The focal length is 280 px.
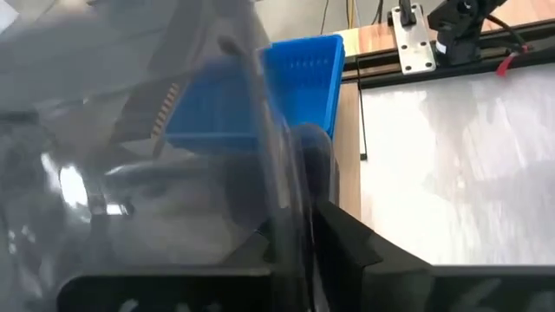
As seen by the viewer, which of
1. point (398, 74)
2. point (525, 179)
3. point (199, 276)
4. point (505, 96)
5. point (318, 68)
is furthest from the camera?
point (398, 74)

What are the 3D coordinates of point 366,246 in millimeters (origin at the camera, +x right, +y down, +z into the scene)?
(20, 21, 66)

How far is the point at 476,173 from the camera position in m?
0.357

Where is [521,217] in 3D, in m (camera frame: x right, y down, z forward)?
(0.275, 0.066, 0.316)

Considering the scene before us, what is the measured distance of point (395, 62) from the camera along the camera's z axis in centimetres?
50.5

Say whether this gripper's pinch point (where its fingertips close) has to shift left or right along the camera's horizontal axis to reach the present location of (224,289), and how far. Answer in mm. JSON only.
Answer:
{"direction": "left", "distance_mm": 17}

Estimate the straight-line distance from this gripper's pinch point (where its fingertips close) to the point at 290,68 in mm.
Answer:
219

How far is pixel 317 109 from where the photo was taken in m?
0.289

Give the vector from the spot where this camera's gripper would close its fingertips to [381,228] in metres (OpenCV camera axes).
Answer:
(0.119, 0.070, 0.249)

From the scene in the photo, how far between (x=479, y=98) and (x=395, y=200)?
207mm

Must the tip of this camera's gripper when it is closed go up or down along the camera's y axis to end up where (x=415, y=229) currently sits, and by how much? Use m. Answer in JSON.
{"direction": "down", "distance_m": 0.068}

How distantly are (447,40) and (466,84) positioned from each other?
75mm

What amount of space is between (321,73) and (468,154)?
24.3 centimetres

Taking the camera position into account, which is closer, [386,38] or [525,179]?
[525,179]

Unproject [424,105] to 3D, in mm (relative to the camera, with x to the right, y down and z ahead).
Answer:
(226, -84, 436)

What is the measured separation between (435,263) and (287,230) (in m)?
0.317

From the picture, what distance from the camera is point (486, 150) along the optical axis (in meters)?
0.369

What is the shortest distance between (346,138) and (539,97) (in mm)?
320

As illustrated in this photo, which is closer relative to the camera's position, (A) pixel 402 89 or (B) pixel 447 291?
(B) pixel 447 291

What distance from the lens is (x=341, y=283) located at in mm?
67

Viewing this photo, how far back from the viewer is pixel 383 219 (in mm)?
363

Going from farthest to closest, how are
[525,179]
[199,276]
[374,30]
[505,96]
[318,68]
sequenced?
1. [374,30]
2. [505,96]
3. [525,179]
4. [318,68]
5. [199,276]

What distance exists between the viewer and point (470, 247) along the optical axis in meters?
0.316

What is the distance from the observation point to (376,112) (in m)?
0.458

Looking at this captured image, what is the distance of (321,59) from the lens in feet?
0.901

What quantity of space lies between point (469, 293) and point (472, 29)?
1.558ft
